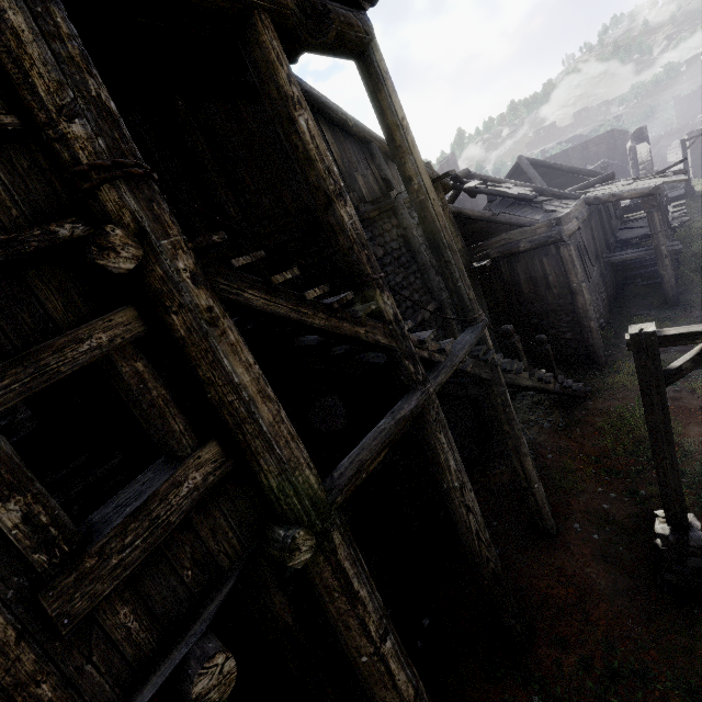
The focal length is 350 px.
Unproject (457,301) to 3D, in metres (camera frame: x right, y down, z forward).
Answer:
(1.93, -0.90, 6.34)

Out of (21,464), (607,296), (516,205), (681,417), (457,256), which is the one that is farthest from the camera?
(607,296)

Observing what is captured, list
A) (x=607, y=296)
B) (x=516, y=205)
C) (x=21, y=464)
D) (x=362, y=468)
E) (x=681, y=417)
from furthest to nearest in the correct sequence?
(x=607, y=296), (x=516, y=205), (x=681, y=417), (x=362, y=468), (x=21, y=464)

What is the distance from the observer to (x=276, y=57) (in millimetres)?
3777

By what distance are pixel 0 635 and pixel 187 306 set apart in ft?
7.21

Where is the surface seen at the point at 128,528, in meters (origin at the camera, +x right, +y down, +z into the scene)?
(-1.52, 1.21, 2.40)

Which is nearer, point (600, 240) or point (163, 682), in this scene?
point (163, 682)

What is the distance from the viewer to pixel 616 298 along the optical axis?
55.7 ft

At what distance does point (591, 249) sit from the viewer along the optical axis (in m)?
15.2

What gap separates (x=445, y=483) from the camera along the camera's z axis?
5.20 m

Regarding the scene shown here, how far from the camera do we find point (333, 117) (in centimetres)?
762

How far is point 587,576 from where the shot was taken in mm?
6719

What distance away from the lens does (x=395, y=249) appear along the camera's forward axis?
8828mm

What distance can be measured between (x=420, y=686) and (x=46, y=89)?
646 centimetres

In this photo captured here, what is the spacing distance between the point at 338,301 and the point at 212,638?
120 inches

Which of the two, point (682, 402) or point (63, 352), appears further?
point (682, 402)

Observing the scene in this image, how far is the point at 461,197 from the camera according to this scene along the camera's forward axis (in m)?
48.8

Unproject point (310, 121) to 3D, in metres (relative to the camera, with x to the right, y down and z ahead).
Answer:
(-0.46, -2.61, 3.99)

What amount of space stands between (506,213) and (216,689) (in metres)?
14.6

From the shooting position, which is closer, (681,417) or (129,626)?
(129,626)

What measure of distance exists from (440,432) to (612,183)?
18.2m

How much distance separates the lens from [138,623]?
241 cm

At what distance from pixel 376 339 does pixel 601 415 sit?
9.66 m
